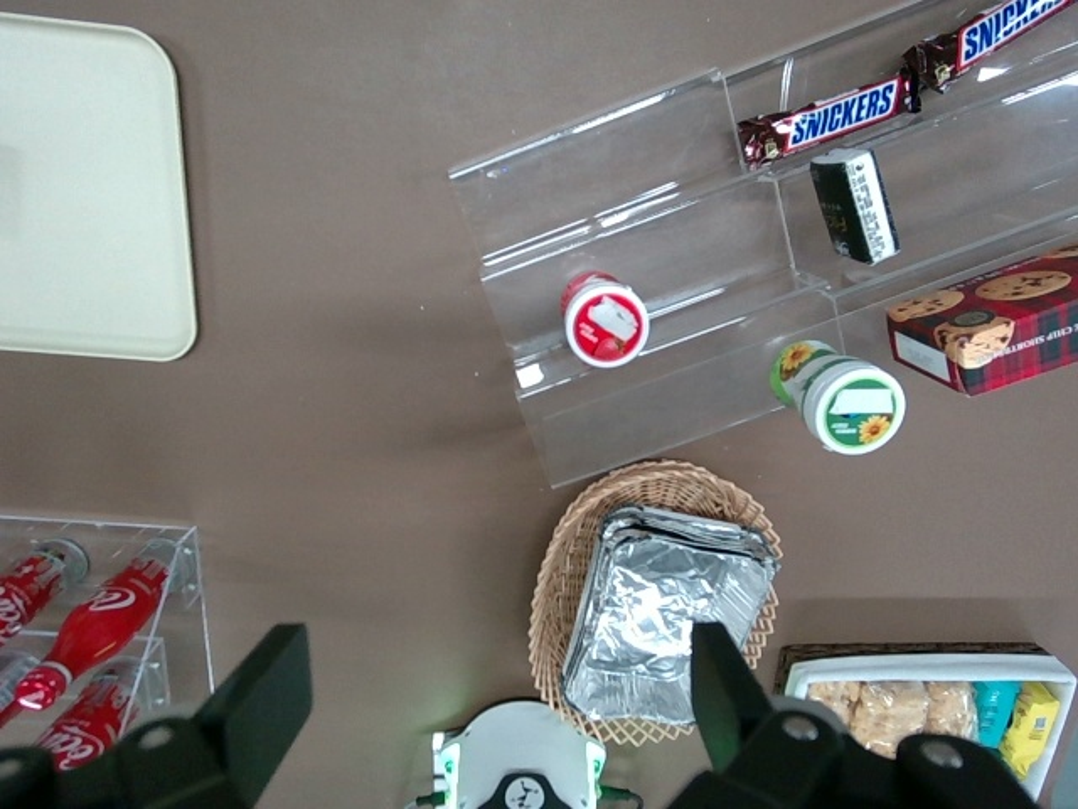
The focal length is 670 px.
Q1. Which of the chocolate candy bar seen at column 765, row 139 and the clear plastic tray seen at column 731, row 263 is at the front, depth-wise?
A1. the chocolate candy bar

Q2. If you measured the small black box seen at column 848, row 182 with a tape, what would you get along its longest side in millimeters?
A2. 75mm

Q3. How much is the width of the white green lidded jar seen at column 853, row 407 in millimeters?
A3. 47mm

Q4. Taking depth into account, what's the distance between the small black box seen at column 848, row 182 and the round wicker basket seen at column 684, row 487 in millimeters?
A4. 301mm

